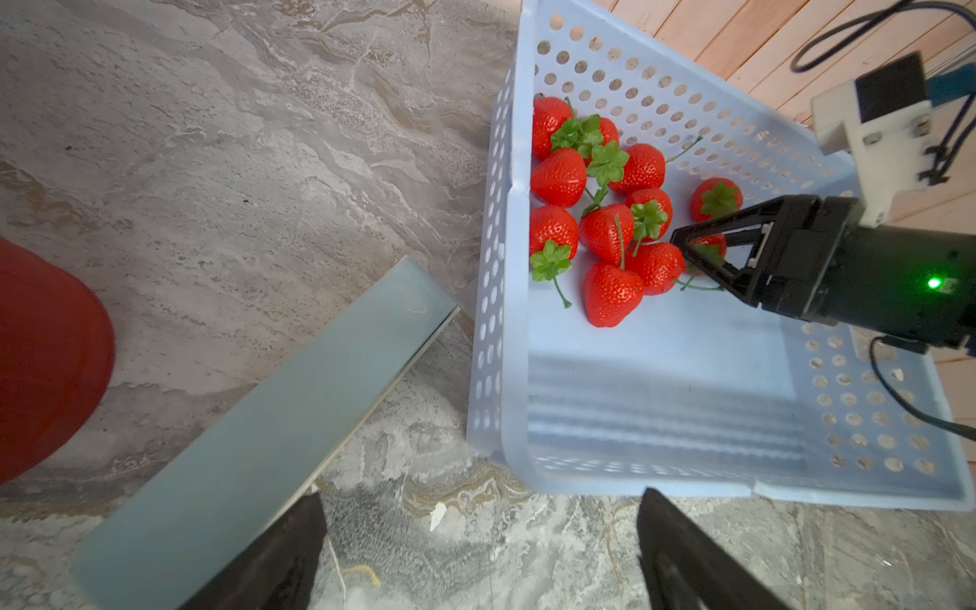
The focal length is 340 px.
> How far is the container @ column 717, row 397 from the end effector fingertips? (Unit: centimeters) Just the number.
25.5
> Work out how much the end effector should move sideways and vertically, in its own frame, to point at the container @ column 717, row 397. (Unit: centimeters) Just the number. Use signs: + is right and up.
[18.7, -8.9]
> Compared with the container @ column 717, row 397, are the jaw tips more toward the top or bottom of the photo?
bottom
